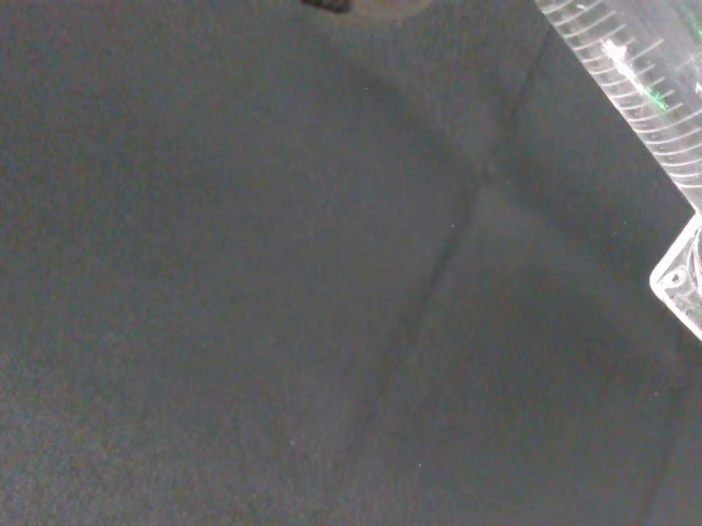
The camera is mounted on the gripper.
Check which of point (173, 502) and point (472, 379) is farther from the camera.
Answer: point (472, 379)
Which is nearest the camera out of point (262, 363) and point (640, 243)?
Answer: point (262, 363)
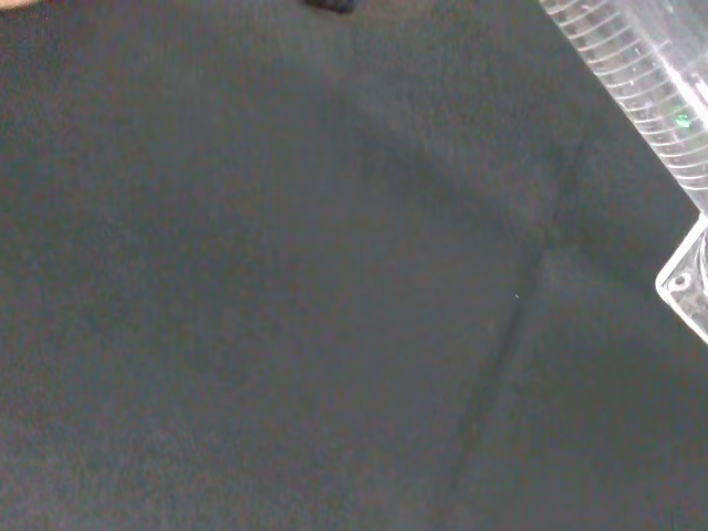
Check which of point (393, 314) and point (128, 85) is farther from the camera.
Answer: point (393, 314)
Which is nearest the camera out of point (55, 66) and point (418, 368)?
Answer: point (55, 66)
